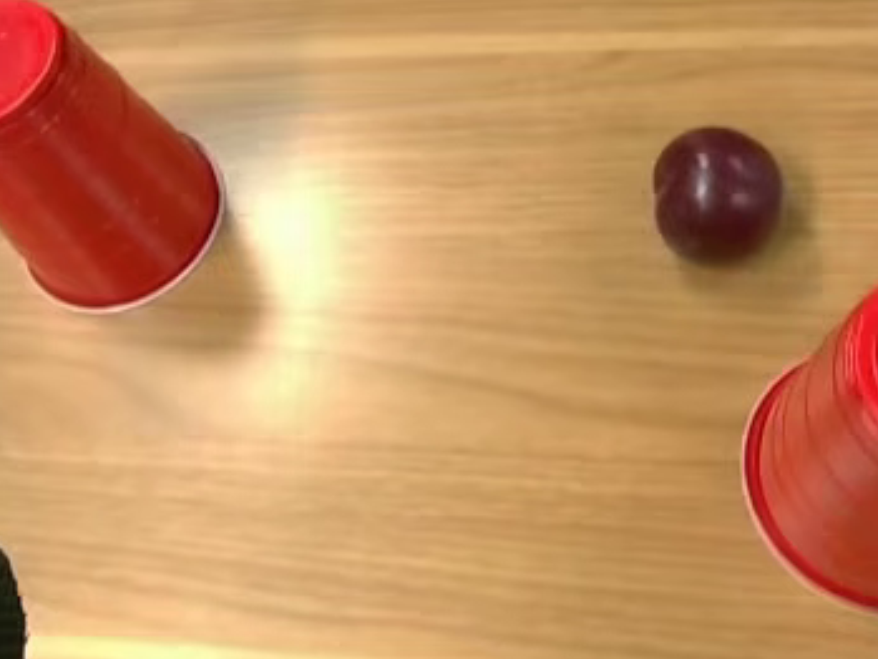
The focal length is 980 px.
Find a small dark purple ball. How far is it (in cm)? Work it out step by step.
Location: (720, 192)
Edge pixels: (718, 127), (718, 265)
Apparent size = 265 - 127 = 138 px
Physical size ≈ 5.3 cm
Distance = focal length · physical size / apparent size = 980 · 5.3 / 138 = 37.6 cm
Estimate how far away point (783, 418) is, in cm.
31.7
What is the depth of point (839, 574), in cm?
32.1
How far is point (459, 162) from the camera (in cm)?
43.4
